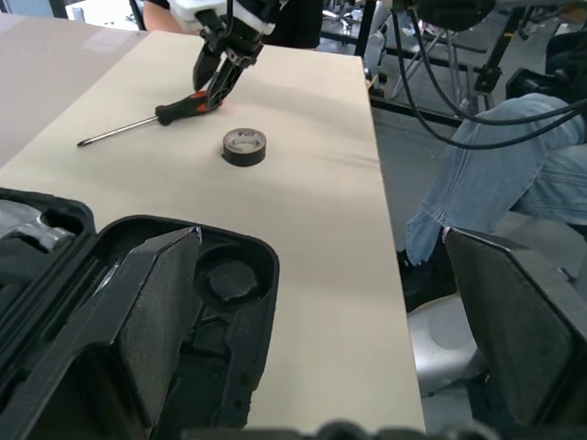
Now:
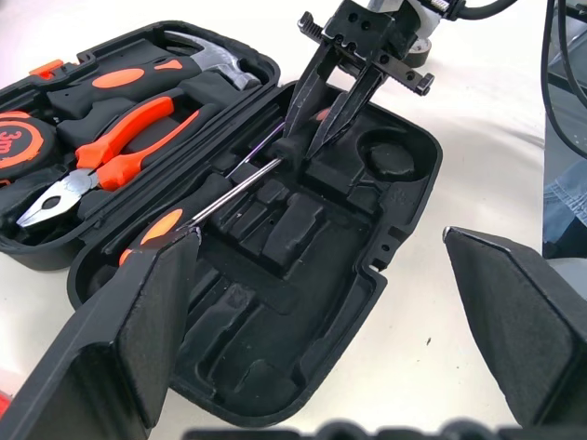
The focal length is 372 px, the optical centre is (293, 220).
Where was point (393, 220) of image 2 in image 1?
[242, 363]
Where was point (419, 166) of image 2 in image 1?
[261, 276]
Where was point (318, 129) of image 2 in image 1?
hidden
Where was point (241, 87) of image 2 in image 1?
[49, 248]
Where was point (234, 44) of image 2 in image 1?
[35, 196]
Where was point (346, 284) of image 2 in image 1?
out of view
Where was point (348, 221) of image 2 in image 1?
[199, 374]
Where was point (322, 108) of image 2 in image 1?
hidden
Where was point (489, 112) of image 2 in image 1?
[322, 185]
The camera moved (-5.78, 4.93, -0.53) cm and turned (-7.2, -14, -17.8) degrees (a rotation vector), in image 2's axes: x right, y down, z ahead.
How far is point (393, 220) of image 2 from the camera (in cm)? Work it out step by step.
Same point in image 1: (242, 363)
Lens distortion: small
Without the rotation = (242, 363) rotated by (7.2, 14, 17.8) degrees = (300, 303)
Disparity in x = 300 - 393 = -93 px
Pixels from centre = 300 - 293 = 7 px
Depth = (focal length * move right - pixels from centre * move ahead) / disparity = (372 * (-5.78) - 7 * (-0.53)) / (-93) = (-2150.16 - (-3.71)) / (-93) = -2146.45 / (-93) = 23.1 cm
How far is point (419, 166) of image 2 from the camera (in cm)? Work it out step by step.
Same point in image 1: (261, 276)
Lens distortion: small
Without the rotation = (261, 276) rotated by (7.2, 14, 17.8) degrees = (343, 231)
Disparity in x = 343 - 419 = -76 px
Pixels from centre = 343 - 293 = 50 px
Depth = (focal length * move right - pixels from centre * move ahead) / disparity = (372 * (-5.78) - 50 * (-0.53)) / (-76) = (-2150.16 - (-26.5)) / (-76) = -2123.66 / (-76) = 27.9 cm
